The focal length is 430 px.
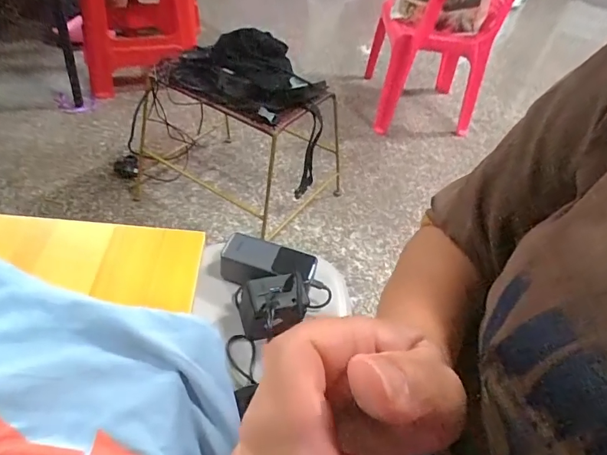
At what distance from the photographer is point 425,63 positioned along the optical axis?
6.962ft

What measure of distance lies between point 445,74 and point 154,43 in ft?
3.928

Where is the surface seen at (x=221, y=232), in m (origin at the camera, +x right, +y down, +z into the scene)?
(-0.211, 0.013, 1.090)

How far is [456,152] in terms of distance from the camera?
1635 mm

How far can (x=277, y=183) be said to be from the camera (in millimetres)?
1264

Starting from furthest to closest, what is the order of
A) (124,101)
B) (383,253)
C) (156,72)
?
(124,101)
(383,253)
(156,72)

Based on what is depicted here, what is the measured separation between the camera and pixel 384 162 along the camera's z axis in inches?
56.72

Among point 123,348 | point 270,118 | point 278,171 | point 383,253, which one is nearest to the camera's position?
point 123,348

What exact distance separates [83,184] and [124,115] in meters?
0.378

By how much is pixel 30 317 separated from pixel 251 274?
341 mm

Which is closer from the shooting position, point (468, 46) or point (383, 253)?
point (383, 253)

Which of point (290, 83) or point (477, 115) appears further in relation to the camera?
point (477, 115)

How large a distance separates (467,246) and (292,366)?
0.229m

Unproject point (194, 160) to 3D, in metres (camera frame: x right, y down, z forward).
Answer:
(-0.335, -0.207, 1.294)

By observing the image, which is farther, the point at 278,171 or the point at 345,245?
the point at 278,171

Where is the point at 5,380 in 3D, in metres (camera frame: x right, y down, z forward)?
(-0.174, 0.090, 0.238)

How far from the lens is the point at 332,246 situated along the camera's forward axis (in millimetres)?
1114

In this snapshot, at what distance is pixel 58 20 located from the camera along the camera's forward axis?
1.680 meters

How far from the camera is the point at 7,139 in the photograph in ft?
4.072

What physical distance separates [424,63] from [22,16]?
1.824 meters

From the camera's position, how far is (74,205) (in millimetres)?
1070

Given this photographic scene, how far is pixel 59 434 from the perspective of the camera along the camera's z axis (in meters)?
0.225

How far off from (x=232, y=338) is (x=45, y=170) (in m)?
0.967
